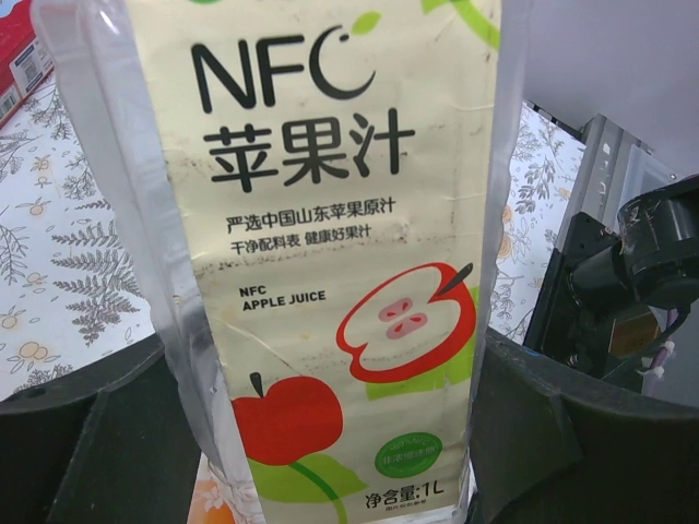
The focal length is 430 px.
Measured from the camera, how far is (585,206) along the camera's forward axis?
0.509m

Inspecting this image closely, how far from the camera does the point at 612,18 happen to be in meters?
0.497

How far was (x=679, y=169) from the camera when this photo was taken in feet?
1.955

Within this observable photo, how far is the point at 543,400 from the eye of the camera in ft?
0.263

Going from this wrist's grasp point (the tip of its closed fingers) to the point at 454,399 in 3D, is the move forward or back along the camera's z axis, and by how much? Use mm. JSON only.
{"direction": "back", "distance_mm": 54}

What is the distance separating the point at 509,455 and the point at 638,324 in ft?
1.436

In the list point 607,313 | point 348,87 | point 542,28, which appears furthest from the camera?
point 542,28

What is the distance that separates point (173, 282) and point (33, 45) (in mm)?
386

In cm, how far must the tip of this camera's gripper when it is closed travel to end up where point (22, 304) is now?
26.2

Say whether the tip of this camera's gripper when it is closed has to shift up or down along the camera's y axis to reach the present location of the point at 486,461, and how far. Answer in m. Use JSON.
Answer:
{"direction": "down", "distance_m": 0.033}

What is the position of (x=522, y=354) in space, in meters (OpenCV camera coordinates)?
(0.043, 0.021, 0.100)

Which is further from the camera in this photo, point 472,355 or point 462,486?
point 462,486

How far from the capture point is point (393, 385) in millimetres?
89

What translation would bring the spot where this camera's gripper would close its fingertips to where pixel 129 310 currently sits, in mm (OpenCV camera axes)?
(-153, 15, 162)

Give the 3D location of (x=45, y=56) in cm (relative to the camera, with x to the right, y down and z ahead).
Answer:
(-24.9, -17.6, 35.6)

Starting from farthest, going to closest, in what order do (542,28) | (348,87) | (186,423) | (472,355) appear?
(542,28) > (186,423) > (472,355) > (348,87)

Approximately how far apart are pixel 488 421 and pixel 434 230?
0.210 feet

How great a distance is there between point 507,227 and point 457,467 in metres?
0.386

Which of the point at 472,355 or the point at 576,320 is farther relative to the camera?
the point at 576,320

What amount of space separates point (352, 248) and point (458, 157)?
23 mm

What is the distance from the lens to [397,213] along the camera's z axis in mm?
71

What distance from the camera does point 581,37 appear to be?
526mm

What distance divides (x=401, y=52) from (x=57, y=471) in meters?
0.080

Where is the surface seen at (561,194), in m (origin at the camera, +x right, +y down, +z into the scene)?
(0.262, -0.084, 0.504)

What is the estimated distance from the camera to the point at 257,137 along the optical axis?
0.206 feet

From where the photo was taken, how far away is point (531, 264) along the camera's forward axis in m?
0.442

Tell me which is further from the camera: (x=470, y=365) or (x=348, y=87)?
(x=470, y=365)
